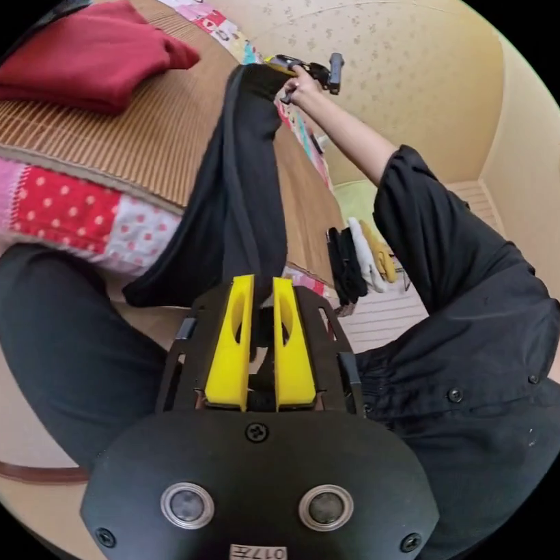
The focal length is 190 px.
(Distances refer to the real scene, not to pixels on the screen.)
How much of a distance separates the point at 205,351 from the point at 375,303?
7.894 ft

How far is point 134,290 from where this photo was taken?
0.20 meters

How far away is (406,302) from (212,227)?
7.824 feet

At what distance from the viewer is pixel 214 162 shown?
229mm

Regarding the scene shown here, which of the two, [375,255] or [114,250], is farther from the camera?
[375,255]

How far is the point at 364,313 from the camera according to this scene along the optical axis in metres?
2.21

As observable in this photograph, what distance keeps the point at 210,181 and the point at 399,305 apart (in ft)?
7.84

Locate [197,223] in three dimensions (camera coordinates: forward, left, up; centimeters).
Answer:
(20.7, 9.6, 6.6)

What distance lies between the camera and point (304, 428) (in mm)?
46

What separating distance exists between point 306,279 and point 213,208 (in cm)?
36.2

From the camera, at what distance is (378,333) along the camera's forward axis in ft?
6.98

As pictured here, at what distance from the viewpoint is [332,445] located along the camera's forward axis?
4.2 centimetres

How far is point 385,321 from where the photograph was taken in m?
2.10

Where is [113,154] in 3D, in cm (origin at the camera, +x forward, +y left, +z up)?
(11.6, 15.8, 12.2)

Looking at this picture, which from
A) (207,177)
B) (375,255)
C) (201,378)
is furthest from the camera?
(375,255)

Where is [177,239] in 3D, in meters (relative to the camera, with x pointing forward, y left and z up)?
(0.189, 0.111, 0.045)

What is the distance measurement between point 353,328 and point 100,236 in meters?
2.48

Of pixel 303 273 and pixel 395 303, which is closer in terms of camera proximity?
pixel 303 273

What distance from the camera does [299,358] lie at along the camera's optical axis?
7.5 centimetres

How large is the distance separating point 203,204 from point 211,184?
35 millimetres

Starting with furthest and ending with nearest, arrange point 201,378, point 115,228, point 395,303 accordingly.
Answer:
1. point 395,303
2. point 115,228
3. point 201,378

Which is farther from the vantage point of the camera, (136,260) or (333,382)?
(136,260)

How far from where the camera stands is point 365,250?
0.81 meters
